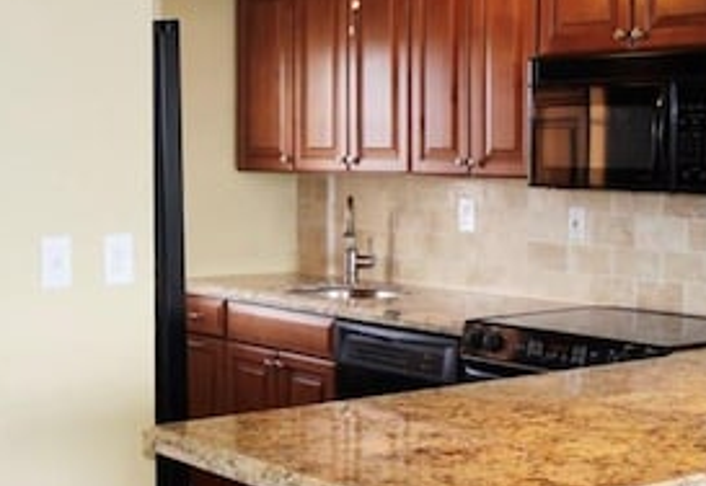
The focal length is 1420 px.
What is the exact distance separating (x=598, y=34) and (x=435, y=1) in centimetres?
82

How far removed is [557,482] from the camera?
2.37m

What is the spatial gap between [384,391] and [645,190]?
3.76 feet

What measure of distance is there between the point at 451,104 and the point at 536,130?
0.51m

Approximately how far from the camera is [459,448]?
2.61 meters

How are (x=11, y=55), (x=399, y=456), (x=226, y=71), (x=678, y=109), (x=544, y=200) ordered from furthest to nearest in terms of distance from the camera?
(x=226, y=71) → (x=544, y=200) → (x=678, y=109) → (x=11, y=55) → (x=399, y=456)

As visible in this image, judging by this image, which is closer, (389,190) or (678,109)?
(678,109)

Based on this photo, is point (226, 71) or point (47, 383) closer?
point (47, 383)

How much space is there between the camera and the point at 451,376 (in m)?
4.65

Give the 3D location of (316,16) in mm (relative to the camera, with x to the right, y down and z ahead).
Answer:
(-147, -909, 5730)

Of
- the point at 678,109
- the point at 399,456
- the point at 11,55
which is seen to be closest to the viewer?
the point at 399,456

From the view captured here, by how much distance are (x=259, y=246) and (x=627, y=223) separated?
6.31 feet

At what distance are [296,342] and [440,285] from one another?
75cm

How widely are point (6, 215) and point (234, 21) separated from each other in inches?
114

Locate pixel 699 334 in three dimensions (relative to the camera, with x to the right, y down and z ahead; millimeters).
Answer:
(1032, 275, 4302)

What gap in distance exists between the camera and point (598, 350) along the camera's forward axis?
13.8 ft

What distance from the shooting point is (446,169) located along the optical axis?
17.1ft

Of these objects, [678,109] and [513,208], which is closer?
[678,109]

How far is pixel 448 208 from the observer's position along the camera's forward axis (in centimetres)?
566

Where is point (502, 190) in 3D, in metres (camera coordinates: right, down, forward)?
(0.56, -0.20, 5.41)

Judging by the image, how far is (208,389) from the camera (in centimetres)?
569

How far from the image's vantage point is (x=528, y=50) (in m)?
4.81

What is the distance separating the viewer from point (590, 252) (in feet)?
16.6
